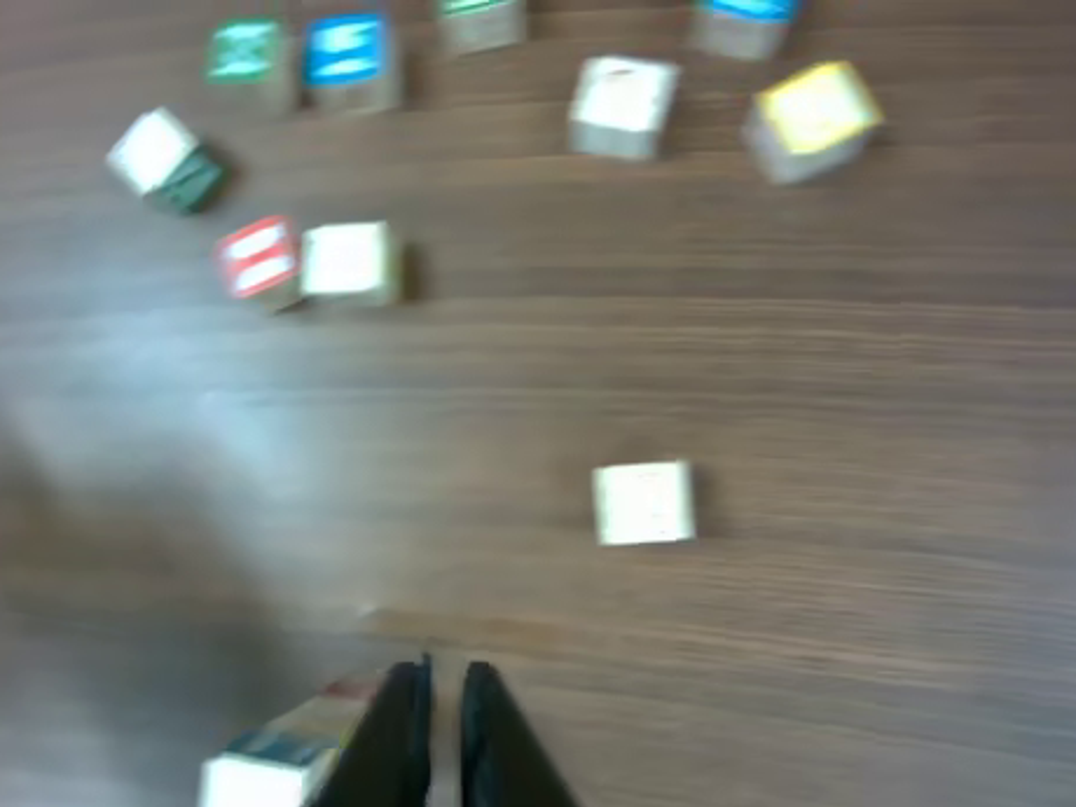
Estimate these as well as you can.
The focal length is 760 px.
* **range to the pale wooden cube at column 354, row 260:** 32.7 centimeters
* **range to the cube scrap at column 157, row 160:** 35.3 centimeters
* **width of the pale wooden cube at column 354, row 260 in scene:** 4.2 centimeters
